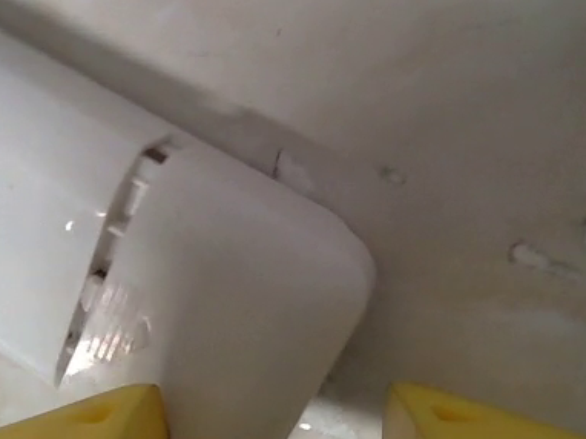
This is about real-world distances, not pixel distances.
Straight-line distance, the spot at pixel [456, 376] to the spot at pixel [263, 349]? No need to be exact.
3cm
What distance is the spot at pixel [453, 367] from the camera at?
A) 16cm
B) 10cm
B
Would you say the spot at pixel [263, 349] lies more than 20cm from where the camera is?
A) No
B) Yes
A
Find out if the spot at pixel [422, 166] is farther than 21cm from the camera
A) Yes
B) No
B
